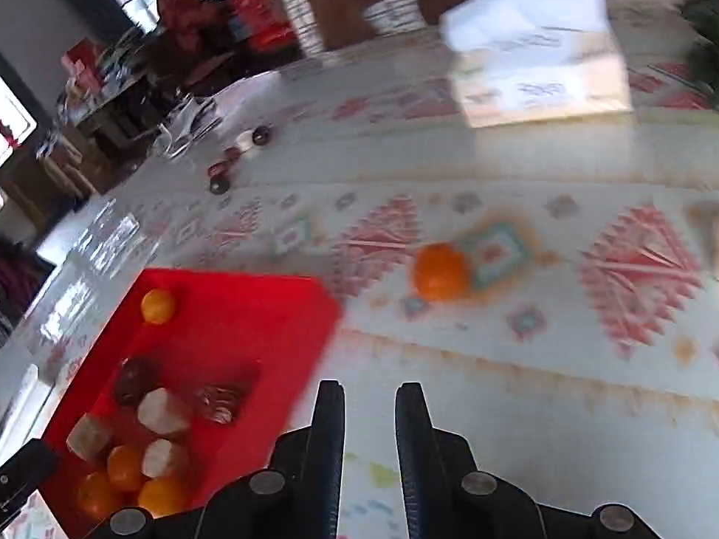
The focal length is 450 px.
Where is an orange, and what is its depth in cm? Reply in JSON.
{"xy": [441, 275], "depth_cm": 24.9}
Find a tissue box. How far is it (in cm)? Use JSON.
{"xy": [552, 72], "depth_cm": 29.3}
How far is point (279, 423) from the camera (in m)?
0.253
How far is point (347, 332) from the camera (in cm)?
28.6
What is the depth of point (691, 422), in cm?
15.4
